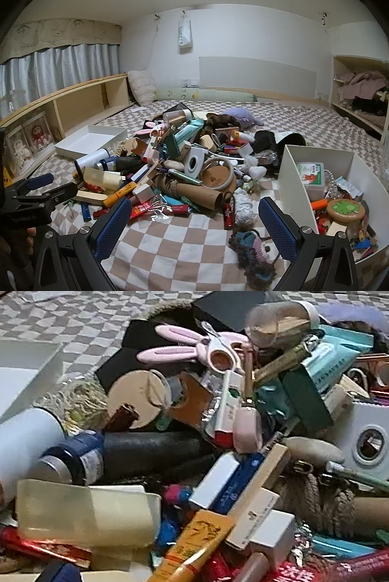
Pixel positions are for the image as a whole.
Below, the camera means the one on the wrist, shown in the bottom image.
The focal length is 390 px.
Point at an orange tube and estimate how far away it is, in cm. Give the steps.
Location: (187, 554)
Edge pixels: (164, 557), (195, 580)
Size in the image = √((195 - 164)² + (580 - 557)²) = 39 px
True size ≈ 2.8 cm
Depth = focal length × true size / size in the image = 390 × 2.8 / 39 = 28.0 cm
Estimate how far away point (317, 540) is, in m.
0.325
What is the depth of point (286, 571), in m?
0.286
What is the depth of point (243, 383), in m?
0.375
